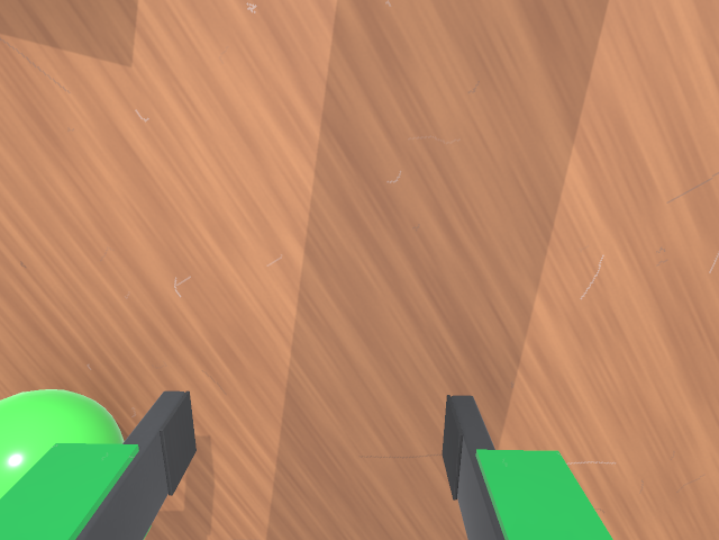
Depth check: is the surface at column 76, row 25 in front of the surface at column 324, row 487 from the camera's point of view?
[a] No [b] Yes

[b]

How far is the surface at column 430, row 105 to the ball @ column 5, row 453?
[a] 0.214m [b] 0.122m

[b]

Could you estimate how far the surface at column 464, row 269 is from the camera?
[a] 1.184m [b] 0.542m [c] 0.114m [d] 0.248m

[c]

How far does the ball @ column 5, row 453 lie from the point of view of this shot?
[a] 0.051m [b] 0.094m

[b]

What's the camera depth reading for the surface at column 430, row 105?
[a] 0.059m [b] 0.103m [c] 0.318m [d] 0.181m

[b]

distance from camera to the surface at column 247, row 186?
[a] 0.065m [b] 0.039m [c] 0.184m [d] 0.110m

[d]

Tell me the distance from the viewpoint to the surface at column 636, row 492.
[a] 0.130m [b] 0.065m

[a]

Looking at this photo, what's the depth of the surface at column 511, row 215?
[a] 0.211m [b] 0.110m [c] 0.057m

[b]

